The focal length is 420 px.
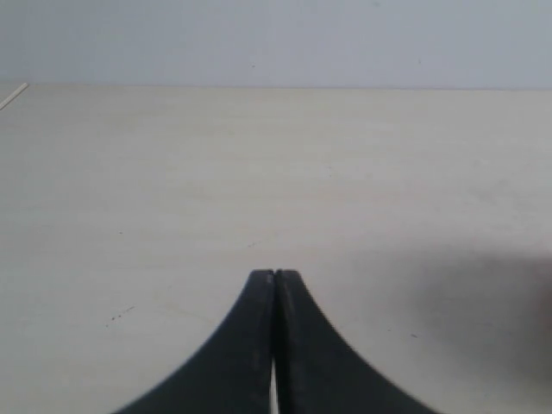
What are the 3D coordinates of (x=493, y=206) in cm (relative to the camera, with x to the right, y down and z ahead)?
(22.1, 1.9, 43.2)

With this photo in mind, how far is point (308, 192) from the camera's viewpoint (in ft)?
1.470

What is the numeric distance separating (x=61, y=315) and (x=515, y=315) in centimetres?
34.1

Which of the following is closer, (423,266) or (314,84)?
(423,266)

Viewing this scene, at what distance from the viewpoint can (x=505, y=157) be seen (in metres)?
0.508

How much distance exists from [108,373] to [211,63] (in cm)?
48.9

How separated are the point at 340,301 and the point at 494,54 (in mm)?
510

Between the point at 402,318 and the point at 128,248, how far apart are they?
236mm

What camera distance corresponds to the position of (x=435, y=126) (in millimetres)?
574

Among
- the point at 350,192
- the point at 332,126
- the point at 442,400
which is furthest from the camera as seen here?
the point at 332,126

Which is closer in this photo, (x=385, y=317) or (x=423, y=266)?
(x=385, y=317)

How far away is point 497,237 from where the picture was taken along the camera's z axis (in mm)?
394

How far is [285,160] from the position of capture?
1.640 feet

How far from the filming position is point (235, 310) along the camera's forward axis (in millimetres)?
92

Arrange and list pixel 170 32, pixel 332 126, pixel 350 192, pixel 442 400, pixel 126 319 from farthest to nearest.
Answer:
pixel 170 32 → pixel 332 126 → pixel 350 192 → pixel 126 319 → pixel 442 400

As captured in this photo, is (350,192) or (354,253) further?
(350,192)

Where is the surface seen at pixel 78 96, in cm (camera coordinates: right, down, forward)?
(-29.4, -13.7, 64.2)

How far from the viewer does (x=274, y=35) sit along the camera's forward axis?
0.631 metres

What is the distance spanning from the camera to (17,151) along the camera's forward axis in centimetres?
51.0

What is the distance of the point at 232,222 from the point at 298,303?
317 mm

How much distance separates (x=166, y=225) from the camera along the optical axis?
404 mm

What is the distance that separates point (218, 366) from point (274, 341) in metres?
0.030

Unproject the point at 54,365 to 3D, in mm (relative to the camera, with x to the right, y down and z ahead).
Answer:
(-148, 119, 288)
